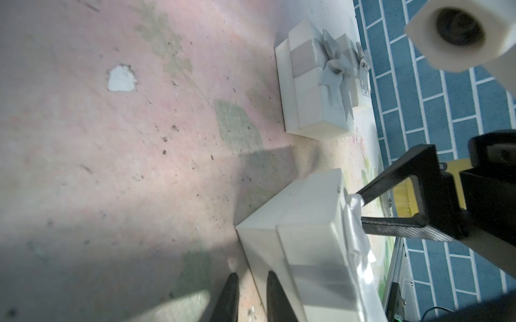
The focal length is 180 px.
Operator: How far left/right, up/down and in/out from the fingertips is the grey bow at [337, 70]?
A. 2.7 inches left / 3.6 inches down / 3.9 inches forward
B. 2.7 inches right / 3.6 inches down / 3.9 inches forward
C. 2.7 inches right / 3.6 inches up / 3.9 inches forward
D. 2.7 inches left / 3.6 inches up / 3.9 inches forward
Robot: C.
